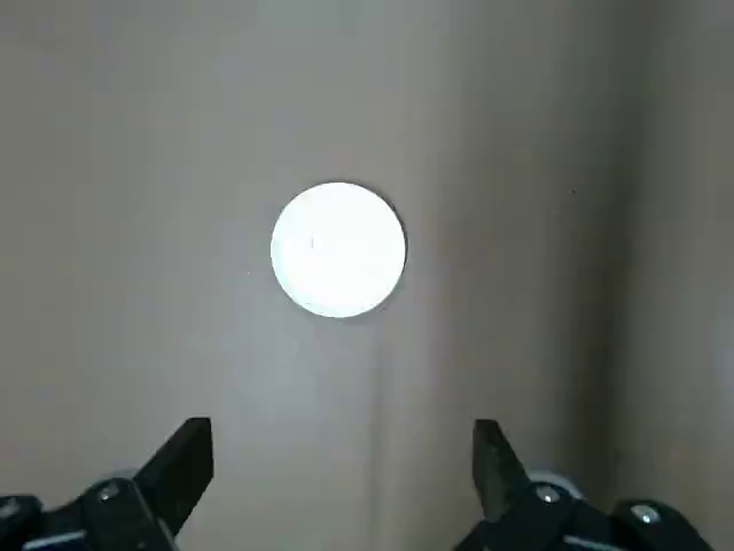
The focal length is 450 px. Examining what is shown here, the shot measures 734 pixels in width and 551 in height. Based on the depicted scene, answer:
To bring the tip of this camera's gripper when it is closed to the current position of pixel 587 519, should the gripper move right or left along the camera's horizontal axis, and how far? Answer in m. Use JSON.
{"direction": "right", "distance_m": 0.055}

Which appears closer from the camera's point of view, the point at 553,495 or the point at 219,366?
the point at 553,495

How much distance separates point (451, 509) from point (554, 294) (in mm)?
351

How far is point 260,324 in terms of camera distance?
640 mm

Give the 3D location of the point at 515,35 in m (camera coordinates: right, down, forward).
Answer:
(0.200, -0.337, 0.603)

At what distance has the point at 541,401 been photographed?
0.64m

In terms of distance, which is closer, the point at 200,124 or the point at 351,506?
the point at 200,124

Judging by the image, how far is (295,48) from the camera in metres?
0.61

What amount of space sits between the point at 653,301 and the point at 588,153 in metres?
0.23

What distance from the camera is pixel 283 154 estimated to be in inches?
24.40

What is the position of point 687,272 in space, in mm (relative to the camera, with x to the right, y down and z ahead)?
(453, -13, 626)

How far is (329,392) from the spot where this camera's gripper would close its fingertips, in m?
0.50

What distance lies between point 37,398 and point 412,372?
1.814ft

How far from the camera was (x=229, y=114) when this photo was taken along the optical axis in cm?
61.6

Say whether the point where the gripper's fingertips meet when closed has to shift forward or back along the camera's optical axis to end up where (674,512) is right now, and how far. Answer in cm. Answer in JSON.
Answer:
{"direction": "back", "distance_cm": 6.5}

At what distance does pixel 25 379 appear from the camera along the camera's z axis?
64.8 centimetres

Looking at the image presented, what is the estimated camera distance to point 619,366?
0.64 metres

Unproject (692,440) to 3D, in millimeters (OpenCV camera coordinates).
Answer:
(474, 232, 646)

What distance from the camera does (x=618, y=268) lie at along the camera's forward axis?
627 mm

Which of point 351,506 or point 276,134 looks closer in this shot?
point 276,134

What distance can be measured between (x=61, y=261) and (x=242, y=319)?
274 millimetres

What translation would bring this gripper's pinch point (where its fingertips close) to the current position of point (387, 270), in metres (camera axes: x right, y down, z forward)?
(0.033, -0.067, 0.464)

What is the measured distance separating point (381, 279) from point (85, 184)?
1.446 feet

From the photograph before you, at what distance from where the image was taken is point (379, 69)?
0.61 metres

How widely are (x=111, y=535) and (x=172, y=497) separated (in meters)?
0.04
